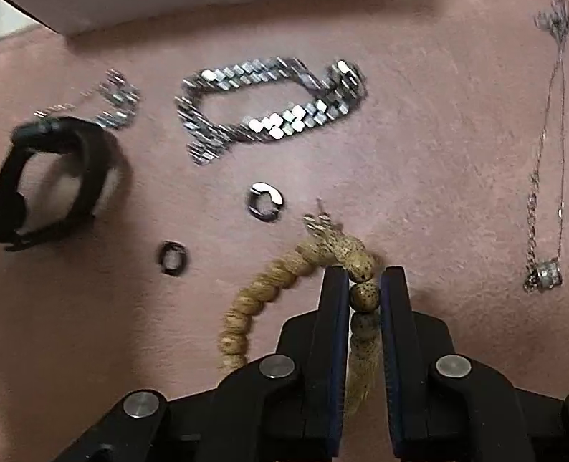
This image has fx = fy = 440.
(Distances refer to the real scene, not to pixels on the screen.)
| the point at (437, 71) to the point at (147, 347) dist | 0.16 meters |
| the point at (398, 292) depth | 0.10 meters |
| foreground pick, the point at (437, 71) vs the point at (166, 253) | the point at (437, 71) |
